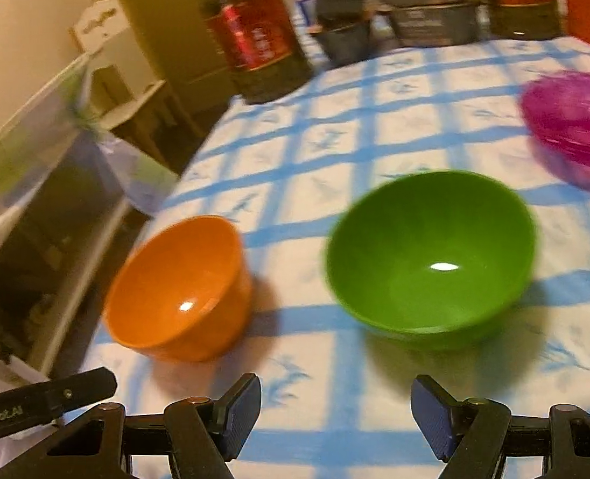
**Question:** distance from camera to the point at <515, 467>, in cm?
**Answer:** about 18.7cm

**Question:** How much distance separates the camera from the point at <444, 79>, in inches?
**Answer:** about 22.3in

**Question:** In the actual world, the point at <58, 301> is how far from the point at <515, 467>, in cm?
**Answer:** about 98.9cm

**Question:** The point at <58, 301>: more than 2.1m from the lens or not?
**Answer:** no

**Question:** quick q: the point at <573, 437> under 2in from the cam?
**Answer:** no

